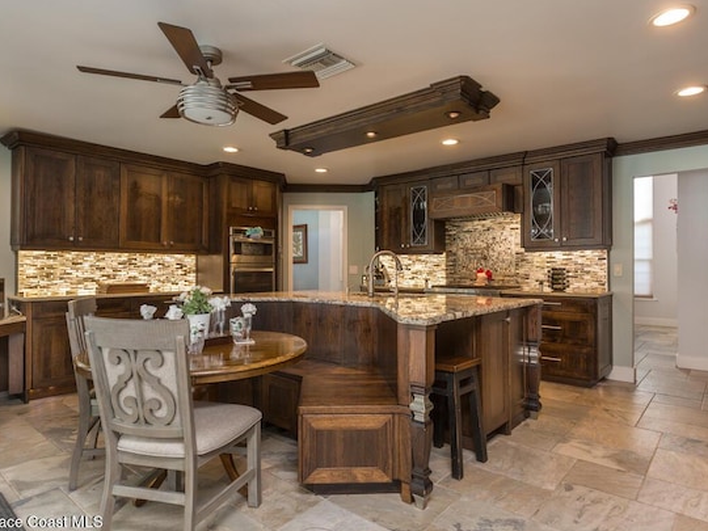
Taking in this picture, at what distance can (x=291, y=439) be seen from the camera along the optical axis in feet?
9.90

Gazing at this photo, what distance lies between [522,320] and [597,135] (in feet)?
7.13

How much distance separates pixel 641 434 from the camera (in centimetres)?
313

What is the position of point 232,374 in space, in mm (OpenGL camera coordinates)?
(-530, -475, -1905)

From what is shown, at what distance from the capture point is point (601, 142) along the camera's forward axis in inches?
175

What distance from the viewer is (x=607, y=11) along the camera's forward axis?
2.22 m

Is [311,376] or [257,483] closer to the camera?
[257,483]

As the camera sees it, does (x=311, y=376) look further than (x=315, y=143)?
No

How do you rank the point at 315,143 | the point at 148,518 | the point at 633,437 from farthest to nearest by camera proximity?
1. the point at 315,143
2. the point at 633,437
3. the point at 148,518

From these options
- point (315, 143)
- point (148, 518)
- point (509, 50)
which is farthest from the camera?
point (315, 143)

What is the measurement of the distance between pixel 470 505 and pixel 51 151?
4681 mm

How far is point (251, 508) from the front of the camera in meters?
2.15

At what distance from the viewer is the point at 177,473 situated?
82.5 inches

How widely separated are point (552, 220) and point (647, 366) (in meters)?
2.13

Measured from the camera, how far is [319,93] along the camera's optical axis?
318 centimetres

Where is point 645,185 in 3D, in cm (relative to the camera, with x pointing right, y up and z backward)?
(554, 152, -848)

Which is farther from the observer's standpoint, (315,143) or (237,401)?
(315,143)

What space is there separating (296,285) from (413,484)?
6488 millimetres

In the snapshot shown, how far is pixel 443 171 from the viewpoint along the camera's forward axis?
5.65 m

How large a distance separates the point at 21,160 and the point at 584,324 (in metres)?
5.60

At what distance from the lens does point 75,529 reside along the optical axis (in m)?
1.98

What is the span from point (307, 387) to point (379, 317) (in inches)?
26.2

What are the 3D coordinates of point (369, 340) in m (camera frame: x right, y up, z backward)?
(0.10, -0.50, -2.96)
